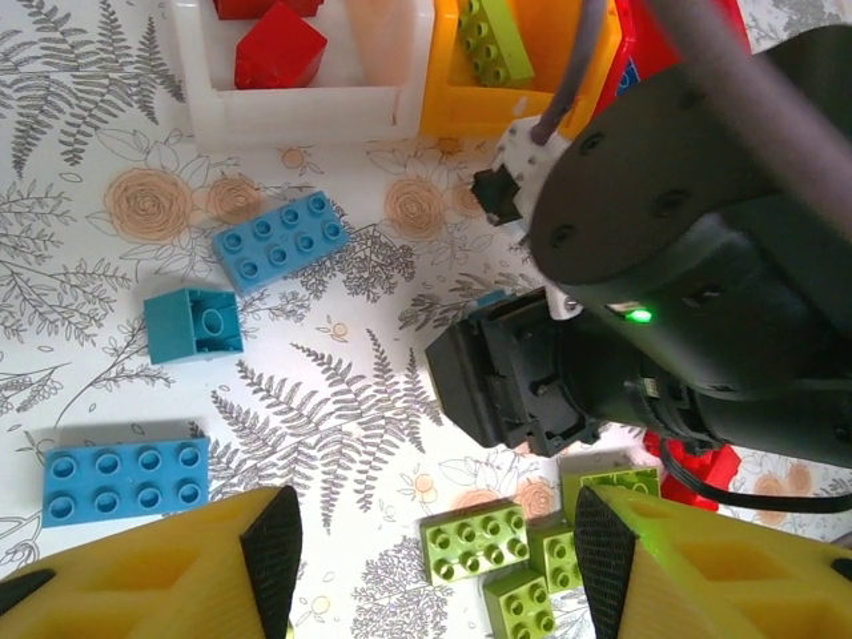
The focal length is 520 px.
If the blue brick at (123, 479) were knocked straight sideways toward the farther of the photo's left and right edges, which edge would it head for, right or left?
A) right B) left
A
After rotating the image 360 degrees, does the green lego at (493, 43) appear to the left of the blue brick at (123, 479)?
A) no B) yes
A
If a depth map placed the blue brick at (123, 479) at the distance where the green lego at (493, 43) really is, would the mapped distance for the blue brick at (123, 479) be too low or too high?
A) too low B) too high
B
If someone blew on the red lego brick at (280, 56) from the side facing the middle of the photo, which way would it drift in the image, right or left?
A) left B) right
A
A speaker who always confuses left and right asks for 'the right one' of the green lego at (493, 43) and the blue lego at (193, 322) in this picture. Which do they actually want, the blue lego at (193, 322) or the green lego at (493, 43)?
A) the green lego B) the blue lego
B
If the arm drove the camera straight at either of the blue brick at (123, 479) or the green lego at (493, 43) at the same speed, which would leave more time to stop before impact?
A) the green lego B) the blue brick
A
